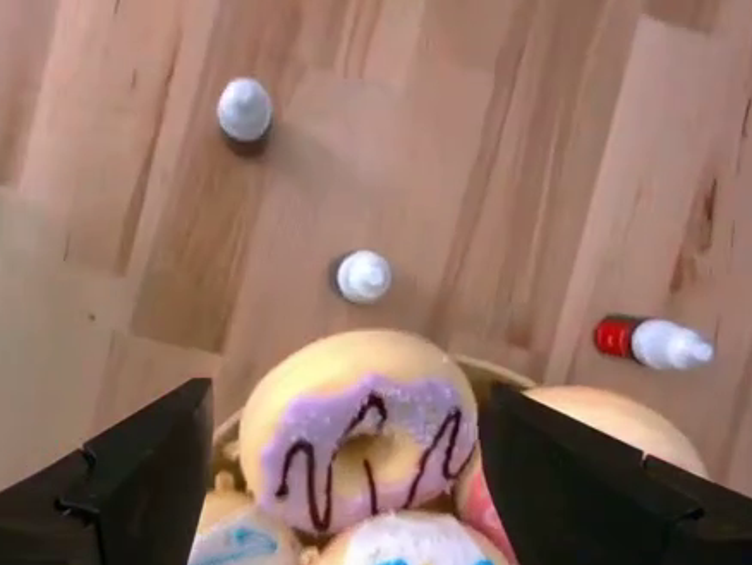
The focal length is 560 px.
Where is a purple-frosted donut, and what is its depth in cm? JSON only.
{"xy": [361, 409], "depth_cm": 16.7}
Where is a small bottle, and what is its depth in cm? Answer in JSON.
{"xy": [654, 342], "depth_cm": 19.8}
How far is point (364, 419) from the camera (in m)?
0.170
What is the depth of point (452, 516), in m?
0.203
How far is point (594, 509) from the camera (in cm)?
7.2
